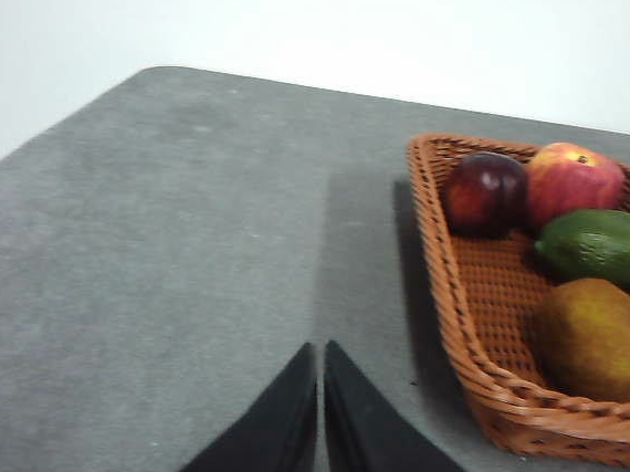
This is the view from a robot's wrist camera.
Prompt: Locate a tan fruit and estimate the distance from the camera (cm).
Response: (602, 341), 24 cm

Prompt: Need depth of the green fruit from the camera. [cm] Round it.
Response: 32

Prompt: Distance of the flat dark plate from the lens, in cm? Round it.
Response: flat dark plate not found

Prompt: What distance separates the point at (342, 311) from the point at (528, 19), in cm? Round it.
Response: 54

Prompt: Is a red fruit in the frame? Answer yes or no.
Response: yes

